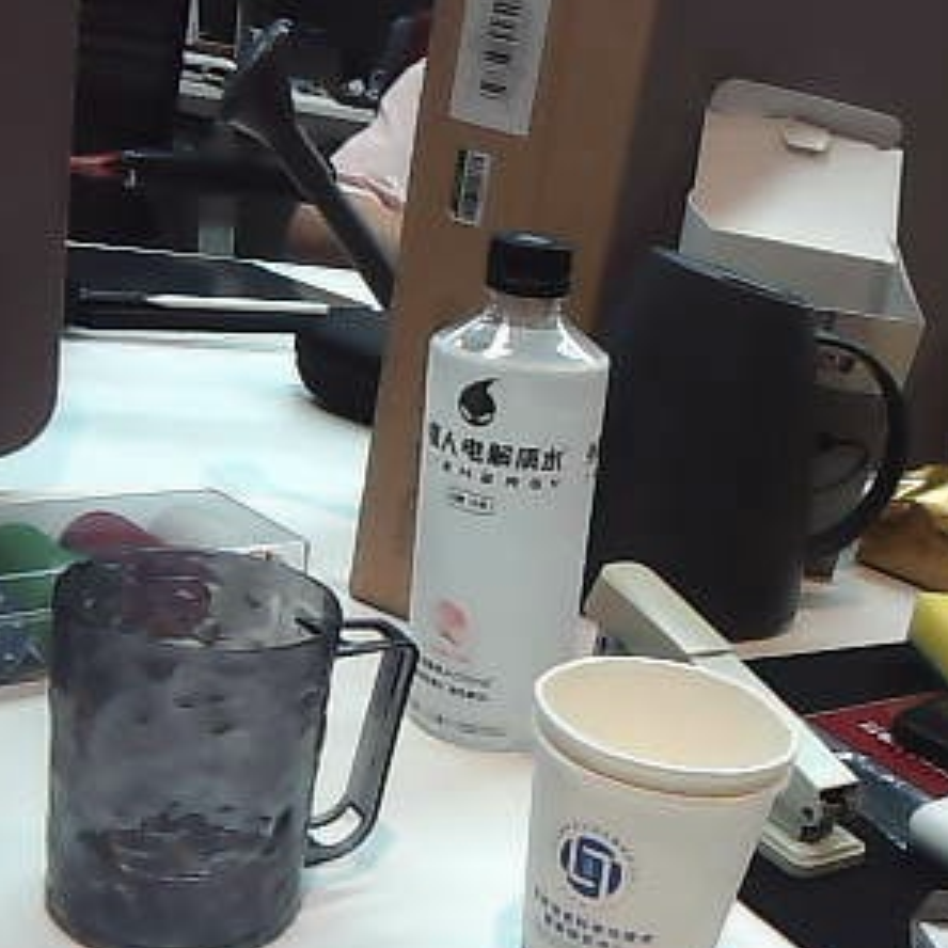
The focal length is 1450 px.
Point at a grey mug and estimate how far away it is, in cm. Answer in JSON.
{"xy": [190, 754], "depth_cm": 38.4}
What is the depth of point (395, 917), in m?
0.451
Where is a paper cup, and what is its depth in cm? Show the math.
Pixel: (654, 843)
Endpoints: (528, 845), (752, 856)
Size in the image = √((752 - 528)² + (856 - 845)²) = 224 px
Physical size ≈ 6.2 cm
Depth = focal length × physical size / size in the image = 1450 × 6.2 / 224 = 40.1 cm
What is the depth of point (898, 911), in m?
0.514
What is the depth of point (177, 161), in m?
1.065
